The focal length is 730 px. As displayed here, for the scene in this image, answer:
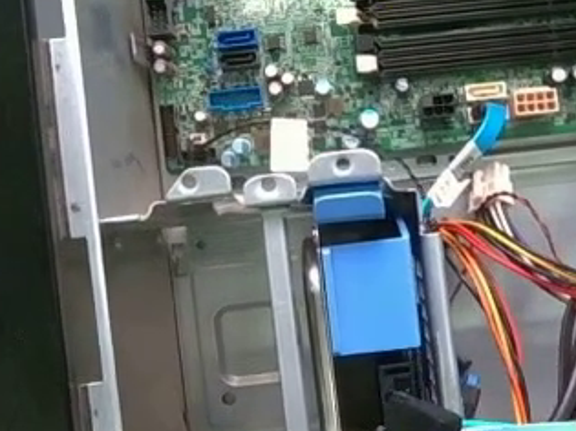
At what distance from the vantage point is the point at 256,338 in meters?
0.33

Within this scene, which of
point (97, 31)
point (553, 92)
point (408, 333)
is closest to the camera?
point (408, 333)

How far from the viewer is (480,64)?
0.30m

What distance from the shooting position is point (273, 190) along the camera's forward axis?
0.17m

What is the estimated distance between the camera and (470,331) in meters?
0.32

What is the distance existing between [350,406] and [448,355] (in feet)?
0.09

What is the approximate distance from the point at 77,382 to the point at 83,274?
0.02 m

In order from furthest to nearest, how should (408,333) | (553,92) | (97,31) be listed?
1. (553,92)
2. (97,31)
3. (408,333)

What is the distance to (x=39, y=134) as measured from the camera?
0.16 metres

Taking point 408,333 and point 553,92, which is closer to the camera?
point 408,333

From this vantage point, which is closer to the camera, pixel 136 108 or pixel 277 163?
pixel 277 163

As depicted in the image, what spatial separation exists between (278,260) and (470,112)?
159mm

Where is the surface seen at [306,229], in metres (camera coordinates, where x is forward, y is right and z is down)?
(0.181, 0.005, 0.003)

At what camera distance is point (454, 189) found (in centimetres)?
25.7

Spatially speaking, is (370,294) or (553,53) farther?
(553,53)

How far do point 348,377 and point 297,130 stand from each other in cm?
11.5

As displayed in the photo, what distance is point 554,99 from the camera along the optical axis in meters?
0.29

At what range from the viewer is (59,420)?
0.524 feet

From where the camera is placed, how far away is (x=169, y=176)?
0.32 metres

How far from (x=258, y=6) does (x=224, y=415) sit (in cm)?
18.1

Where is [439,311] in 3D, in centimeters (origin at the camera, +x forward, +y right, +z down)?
(18.0, 3.9, 2.4)

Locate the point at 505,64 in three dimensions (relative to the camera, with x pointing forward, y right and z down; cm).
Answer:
(30.2, 9.4, -6.5)

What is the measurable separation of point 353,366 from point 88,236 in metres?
0.07
